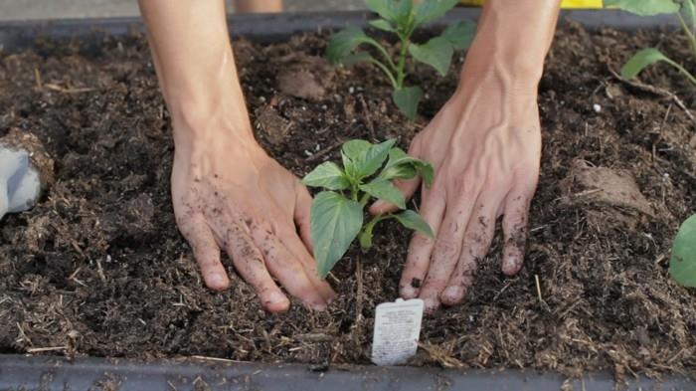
Prompt: Estimate, in the real 3D scene, the distance from the pepper seedling near (357, 195) to the green leaf near (333, 228). Roughly is fine. Write numbers in words.
Response: eleven centimetres

Prompt: In the real world, how wide is the green leaf near (333, 228)? Roughly is fine. Write numbers in words.
Response: four centimetres

Prompt: Planning a pinch grasp on the white plant tag: how wide is it? Roughly is fine. Write numbers in words.
Response: three centimetres

